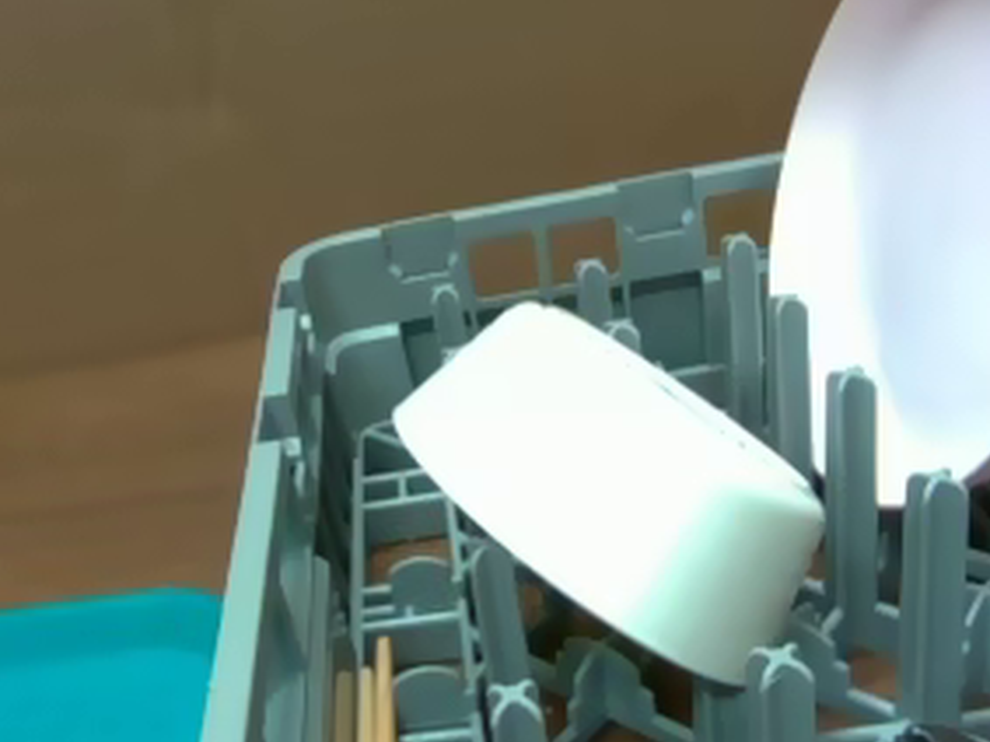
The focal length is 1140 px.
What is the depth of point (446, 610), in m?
0.383
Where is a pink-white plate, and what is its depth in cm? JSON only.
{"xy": [977, 173], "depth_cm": 34.5}
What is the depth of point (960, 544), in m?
0.266
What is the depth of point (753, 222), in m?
0.463
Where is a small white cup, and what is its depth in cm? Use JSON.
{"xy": [634, 495], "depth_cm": 25.7}
